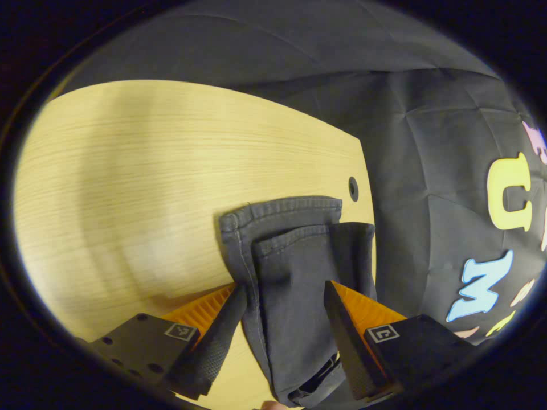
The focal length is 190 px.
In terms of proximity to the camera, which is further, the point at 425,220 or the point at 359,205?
the point at 425,220

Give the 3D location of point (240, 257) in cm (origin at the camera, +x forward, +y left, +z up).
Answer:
(15.5, 3.0, -5.3)

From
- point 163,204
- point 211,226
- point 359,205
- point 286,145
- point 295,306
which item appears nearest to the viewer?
point 163,204

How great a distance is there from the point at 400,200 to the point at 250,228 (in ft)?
2.308

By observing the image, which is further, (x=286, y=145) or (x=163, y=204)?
(x=286, y=145)

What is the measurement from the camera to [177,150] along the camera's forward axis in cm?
13.5

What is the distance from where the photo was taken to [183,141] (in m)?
0.139

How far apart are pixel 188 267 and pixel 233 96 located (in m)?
0.215

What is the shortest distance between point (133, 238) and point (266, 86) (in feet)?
3.426

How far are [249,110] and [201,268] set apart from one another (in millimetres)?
207

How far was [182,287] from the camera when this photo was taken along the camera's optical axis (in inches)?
4.77

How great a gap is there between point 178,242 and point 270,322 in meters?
0.134

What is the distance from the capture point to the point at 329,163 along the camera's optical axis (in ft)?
1.095

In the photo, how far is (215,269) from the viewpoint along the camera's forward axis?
0.481 ft

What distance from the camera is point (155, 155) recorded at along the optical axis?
0.121m

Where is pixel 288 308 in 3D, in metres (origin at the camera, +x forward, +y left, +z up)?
(0.179, -0.016, -0.135)

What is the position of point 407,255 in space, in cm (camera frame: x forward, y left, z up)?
(59.3, -56.3, -24.2)

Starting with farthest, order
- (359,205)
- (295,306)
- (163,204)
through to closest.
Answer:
(359,205) > (295,306) > (163,204)

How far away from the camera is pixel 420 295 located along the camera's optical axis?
523mm

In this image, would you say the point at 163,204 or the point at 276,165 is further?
the point at 276,165

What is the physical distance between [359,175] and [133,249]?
536 millimetres

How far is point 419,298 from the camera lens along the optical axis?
1.712 ft

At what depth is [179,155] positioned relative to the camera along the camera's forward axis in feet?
0.447
